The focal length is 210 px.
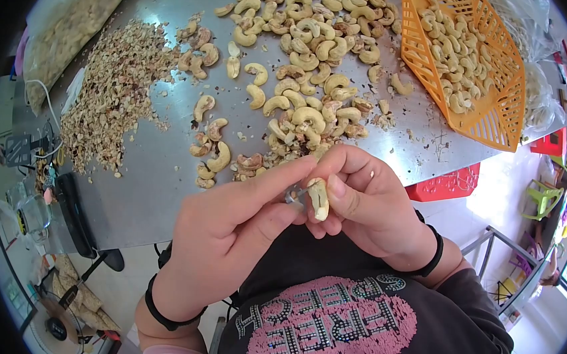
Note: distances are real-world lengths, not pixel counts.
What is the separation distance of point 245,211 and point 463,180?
0.62 m

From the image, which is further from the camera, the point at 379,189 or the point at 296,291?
the point at 296,291

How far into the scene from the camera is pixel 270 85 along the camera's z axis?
0.19 meters

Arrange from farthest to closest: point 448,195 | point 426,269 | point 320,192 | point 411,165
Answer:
point 448,195 > point 411,165 > point 426,269 > point 320,192

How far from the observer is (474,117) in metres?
0.18

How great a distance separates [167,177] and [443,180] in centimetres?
59.8

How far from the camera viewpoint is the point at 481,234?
939mm

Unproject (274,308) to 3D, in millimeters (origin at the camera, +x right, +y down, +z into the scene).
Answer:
(-11, 137, 183)

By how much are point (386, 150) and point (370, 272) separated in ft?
0.48

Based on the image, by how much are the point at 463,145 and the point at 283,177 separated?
25.8 centimetres

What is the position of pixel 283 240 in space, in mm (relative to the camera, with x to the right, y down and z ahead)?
(-1, 84, 262)

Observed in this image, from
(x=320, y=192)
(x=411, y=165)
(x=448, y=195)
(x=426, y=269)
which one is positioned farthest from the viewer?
(x=448, y=195)

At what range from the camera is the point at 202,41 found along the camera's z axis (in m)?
0.17

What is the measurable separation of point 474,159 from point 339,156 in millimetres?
242

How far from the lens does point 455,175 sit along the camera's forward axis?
41.7cm

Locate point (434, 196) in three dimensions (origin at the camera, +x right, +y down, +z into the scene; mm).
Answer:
(403, 51, 444)

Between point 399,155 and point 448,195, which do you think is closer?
point 399,155

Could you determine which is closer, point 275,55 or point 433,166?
point 275,55

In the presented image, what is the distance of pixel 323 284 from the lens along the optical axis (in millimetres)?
210

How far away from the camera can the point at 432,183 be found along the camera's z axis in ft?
1.42

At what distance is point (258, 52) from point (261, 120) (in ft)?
0.24

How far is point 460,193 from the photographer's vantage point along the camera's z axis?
0.44 m

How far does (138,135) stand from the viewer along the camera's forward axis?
7.84 inches
